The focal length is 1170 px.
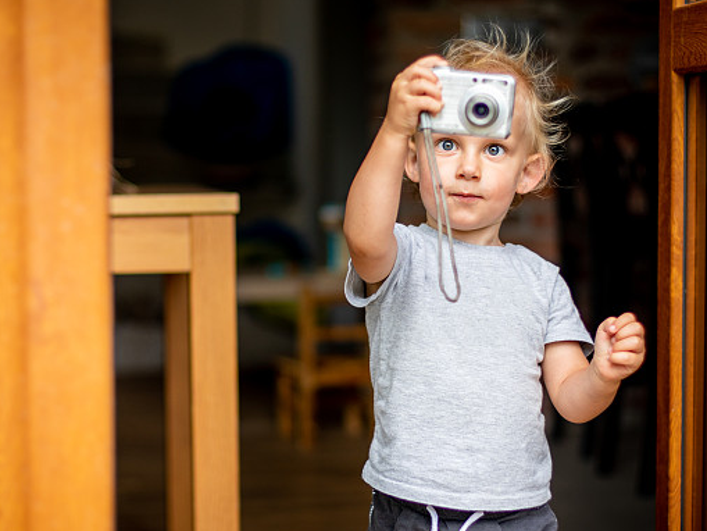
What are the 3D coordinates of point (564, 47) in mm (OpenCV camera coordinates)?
(772, -795, 4280)

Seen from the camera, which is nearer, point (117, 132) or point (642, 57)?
point (642, 57)

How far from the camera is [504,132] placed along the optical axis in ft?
4.03

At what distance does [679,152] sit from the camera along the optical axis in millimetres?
1346

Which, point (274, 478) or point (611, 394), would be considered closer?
point (611, 394)

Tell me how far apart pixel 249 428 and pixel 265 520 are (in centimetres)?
121

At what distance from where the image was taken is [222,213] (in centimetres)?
169

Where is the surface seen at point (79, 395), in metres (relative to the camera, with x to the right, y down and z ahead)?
(-0.26, 0.12, 1.12)

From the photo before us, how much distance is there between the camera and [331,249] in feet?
14.1

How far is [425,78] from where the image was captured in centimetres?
119

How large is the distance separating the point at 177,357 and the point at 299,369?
4.54 ft

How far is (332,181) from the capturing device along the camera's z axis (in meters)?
5.17

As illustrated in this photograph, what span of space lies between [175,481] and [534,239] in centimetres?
215

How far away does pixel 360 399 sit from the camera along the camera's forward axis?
4014mm

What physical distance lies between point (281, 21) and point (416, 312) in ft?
15.2

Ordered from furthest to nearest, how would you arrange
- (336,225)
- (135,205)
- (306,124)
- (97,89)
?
(306,124), (336,225), (135,205), (97,89)

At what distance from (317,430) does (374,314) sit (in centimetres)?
261

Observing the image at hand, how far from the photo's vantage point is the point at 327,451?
3585 mm

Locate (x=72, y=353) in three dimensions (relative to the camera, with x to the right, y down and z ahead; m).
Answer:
(-0.27, 0.08, 1.11)

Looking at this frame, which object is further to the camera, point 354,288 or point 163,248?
point 163,248

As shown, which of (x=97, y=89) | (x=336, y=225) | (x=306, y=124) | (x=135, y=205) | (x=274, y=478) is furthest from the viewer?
(x=306, y=124)

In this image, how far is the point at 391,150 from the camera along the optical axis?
3.95 ft

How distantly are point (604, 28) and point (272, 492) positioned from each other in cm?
223
